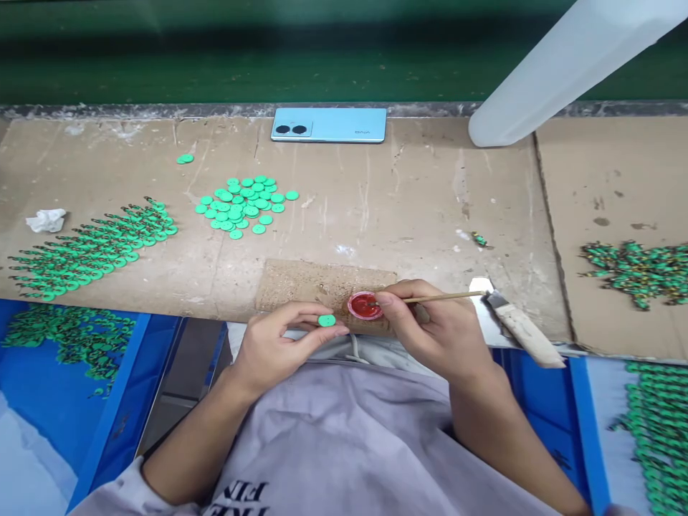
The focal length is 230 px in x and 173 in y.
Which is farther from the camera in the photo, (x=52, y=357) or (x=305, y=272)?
(x=52, y=357)

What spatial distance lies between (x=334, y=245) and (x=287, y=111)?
27.8cm

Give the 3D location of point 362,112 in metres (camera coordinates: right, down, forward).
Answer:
(0.023, -0.275, 0.343)

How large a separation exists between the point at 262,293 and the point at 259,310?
2.7cm

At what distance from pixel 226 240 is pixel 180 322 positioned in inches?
13.14

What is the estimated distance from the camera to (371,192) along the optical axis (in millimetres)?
328

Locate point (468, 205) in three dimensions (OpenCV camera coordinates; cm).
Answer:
(15.1, -8.9, 34.0)

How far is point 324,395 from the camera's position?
12.25 inches

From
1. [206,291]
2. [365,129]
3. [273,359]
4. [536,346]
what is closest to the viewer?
[273,359]

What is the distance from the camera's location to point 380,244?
0.312 m

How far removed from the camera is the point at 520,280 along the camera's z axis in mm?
325

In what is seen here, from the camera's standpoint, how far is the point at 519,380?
1.708ft

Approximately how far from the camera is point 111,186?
26.7cm

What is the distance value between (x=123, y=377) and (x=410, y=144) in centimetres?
65.2

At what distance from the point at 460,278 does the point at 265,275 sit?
23.5 cm

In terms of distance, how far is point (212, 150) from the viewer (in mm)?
304

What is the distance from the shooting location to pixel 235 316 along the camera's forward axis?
25.8 cm

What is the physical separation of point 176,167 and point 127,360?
0.424m

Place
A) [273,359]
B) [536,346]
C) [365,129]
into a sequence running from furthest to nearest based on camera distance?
[365,129]
[536,346]
[273,359]

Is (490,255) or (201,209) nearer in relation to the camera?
(201,209)

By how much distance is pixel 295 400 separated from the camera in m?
0.298

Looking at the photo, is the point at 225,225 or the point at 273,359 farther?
the point at 225,225

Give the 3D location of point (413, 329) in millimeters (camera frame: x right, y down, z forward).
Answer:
(54, 79, 209)
